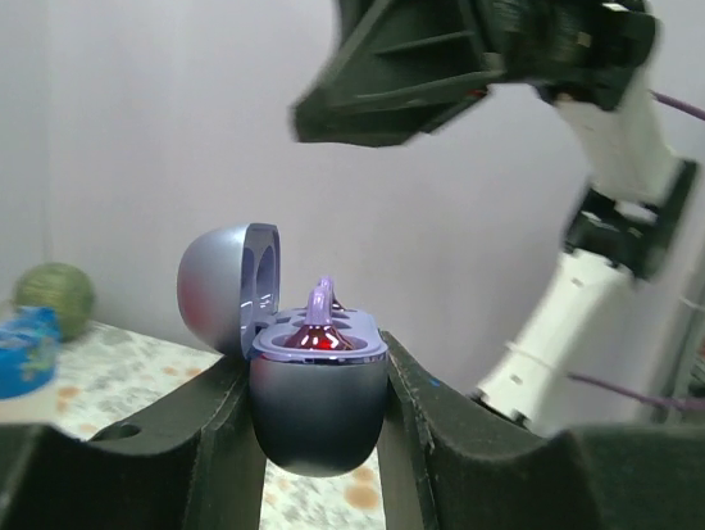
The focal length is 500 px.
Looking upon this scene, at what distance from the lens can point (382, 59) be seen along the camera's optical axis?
23.2cm

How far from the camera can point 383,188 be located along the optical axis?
75.8 cm

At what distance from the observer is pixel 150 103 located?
2.609ft

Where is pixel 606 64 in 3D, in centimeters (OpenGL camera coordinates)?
(17.2, 13.5, -35.0)

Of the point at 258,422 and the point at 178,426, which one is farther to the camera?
the point at 258,422

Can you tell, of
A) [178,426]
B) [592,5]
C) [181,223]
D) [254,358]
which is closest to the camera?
[178,426]

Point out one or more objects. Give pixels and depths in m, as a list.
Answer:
- lavender stem (322, 299): 0.108 m
- charging case (318, 408): 0.090 m

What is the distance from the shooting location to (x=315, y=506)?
1.754 ft

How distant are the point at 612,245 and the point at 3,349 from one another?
637mm

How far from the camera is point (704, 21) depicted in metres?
0.635

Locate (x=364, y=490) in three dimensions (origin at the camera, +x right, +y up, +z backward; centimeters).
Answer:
(1.4, -26.0, -57.2)

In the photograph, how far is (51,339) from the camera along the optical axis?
21.51 inches

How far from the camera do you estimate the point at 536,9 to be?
0.293 m

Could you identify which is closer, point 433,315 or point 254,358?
point 254,358

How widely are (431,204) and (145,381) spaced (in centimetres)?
49.0

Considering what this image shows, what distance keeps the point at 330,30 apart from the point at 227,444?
73.4 cm

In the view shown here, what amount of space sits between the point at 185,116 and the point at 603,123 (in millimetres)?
611

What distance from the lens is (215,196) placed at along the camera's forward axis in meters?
0.811
